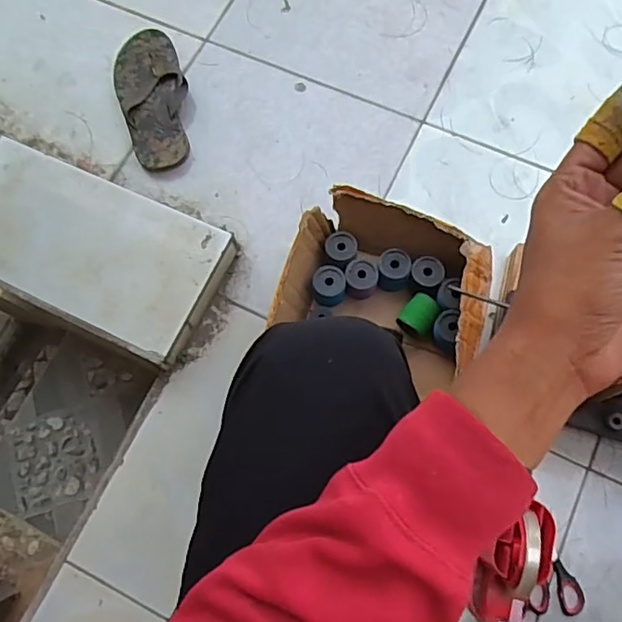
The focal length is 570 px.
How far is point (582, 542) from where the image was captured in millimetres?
716

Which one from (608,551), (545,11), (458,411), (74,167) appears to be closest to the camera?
(458,411)

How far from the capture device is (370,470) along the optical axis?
12.19 inches

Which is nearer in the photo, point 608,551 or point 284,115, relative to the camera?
point 608,551

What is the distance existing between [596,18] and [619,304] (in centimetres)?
91.3

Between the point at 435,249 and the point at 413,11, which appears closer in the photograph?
the point at 435,249

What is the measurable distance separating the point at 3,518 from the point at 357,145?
0.817m

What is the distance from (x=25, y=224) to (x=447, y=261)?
61.2 cm

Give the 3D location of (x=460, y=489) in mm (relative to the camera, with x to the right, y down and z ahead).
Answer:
(76, 91, 292)

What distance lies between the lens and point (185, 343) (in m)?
0.805

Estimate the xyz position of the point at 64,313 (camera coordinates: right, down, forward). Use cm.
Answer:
(-34.0, 0.3, 78.7)

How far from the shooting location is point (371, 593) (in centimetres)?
28.3

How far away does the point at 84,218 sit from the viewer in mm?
839

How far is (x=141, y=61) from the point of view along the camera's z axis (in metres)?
0.948

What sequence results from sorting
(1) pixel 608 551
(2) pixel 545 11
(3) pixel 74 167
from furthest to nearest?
(2) pixel 545 11, (3) pixel 74 167, (1) pixel 608 551

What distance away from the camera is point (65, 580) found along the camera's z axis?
720 mm

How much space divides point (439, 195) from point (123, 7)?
25.51 inches

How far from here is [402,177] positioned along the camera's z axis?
0.883m

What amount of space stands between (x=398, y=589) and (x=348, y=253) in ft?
1.816

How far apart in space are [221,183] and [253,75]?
209 millimetres

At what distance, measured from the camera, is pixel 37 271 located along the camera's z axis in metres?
0.814

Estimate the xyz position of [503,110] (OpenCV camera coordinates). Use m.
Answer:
(0.308, -0.322, 0.914)

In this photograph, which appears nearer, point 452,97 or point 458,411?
point 458,411
